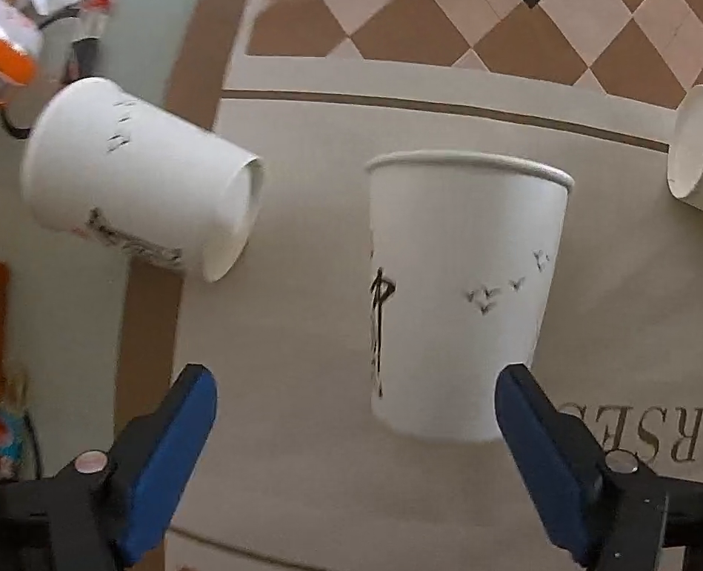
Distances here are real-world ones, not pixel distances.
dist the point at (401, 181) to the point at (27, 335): 237 mm
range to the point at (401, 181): 136 mm
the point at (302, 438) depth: 197 mm
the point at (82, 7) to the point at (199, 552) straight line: 346 mm
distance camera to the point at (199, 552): 202 mm
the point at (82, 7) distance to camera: 227 mm
